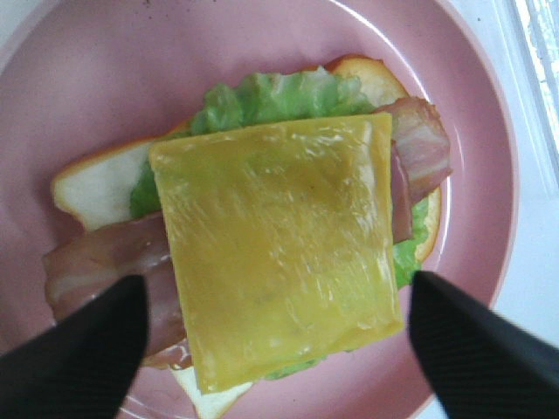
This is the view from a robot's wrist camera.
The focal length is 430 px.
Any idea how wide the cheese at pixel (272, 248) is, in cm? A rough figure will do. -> 7 cm wide.
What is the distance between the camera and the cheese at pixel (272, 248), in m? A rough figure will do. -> Approximately 0.13 m.
